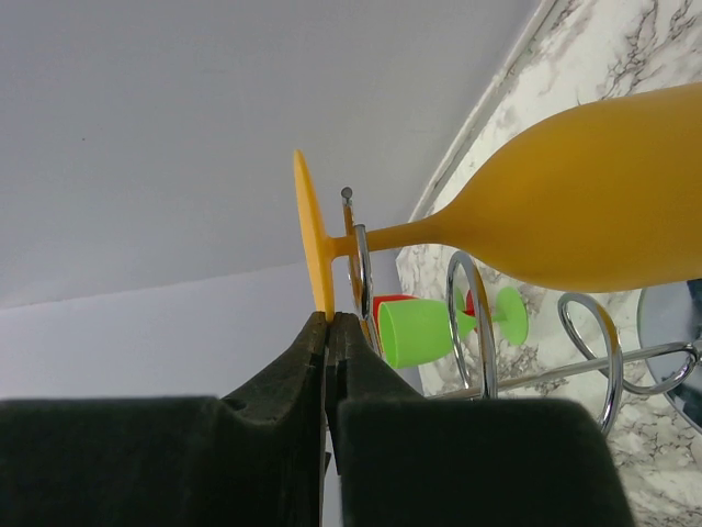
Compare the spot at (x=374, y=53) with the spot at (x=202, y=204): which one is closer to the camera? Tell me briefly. Pretty sure it's the spot at (x=374, y=53).
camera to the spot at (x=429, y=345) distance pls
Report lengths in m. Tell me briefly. About 0.498 m from the camera.
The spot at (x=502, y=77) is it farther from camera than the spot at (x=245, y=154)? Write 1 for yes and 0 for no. 0
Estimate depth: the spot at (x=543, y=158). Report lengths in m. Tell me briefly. Looks like 0.154 m.
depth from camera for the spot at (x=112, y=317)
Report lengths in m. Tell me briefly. It's about 0.991 m away.
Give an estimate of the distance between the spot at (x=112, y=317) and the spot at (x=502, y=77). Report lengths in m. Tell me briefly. That's roughly 0.943 m.
